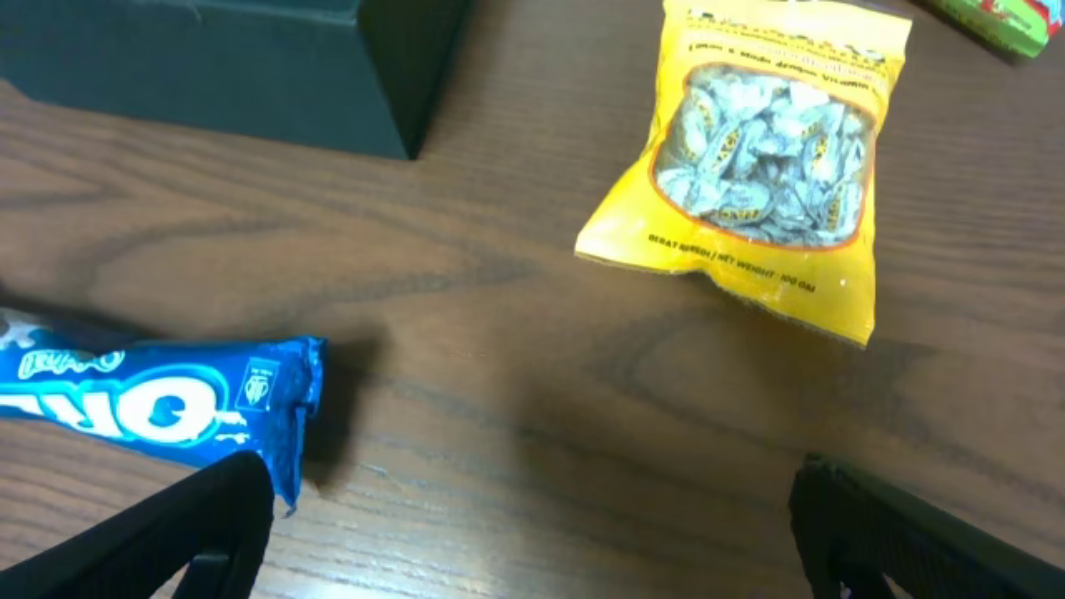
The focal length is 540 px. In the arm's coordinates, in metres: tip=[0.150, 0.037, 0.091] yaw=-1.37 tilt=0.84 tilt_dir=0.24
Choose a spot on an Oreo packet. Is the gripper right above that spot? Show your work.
Oreo packet: at (190, 401)
Spot straight below the gripper: (540, 515)
Gap right in the image ≈ -0.109 m
Gap up in the image ≈ 0.030 m
Image right, in the arm's axes = (cos(yaw), sin(yaw)) = (cos(-1.37), sin(-1.37)) = (0.199, -0.980)
Image up, in the arm's axes = (-sin(yaw), cos(yaw)) = (0.980, 0.199)
Move = gap right × image right + gap up × image up = -0.109 × (0.199, -0.980) + 0.030 × (0.980, 0.199) = (0.008, 0.113) m
New position = tip + move = (0.150, 0.037) + (0.008, 0.113) = (0.158, 0.150) m
Distance to move = √(0.008² + 0.113²) = 0.113 m
Lined up (within 0.02 m)? 0.113 ≥ 0.02, so no
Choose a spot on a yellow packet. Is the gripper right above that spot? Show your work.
Yellow packet: at (738, 205)
Spot straight below the gripper: (540, 515)
Gap right in the image ≈ 0.074 m
Gap up in the image ≈ 0.106 m
Image right, in the arm's axes = (cos(yaw), sin(yaw)) = (cos(-1.37), sin(-1.37)) = (0.199, -0.980)
Image up, in the arm's axes = (-sin(yaw), cos(yaw)) = (0.980, 0.199)
Move = gap right × image right + gap up × image up = 0.074 × (0.199, -0.980) + 0.106 × (0.980, 0.199) = (0.119, -0.051) m
New position = tip + move = (0.150, 0.037) + (0.119, -0.051) = (0.269, -0.014) m
Distance to move = √(0.119² + (-0.051)²) = 0.129 m
Lined up (within 0.02 m)? 0.129 ≥ 0.02, so no
